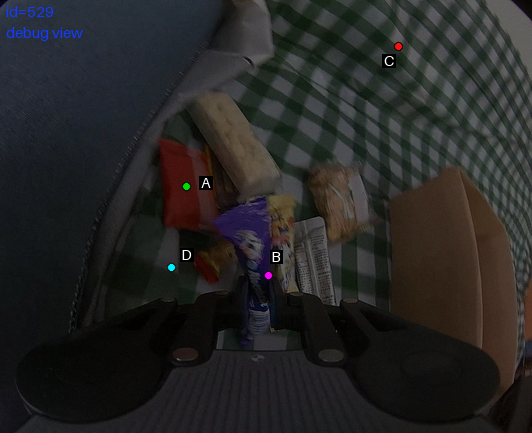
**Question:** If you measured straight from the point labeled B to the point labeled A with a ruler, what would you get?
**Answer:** 0.098 m

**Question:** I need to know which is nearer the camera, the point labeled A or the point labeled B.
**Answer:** the point labeled B

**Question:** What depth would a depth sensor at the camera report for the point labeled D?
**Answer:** 0.172 m

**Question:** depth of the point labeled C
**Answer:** 0.304 m

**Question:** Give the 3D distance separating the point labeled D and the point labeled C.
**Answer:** 0.483 m

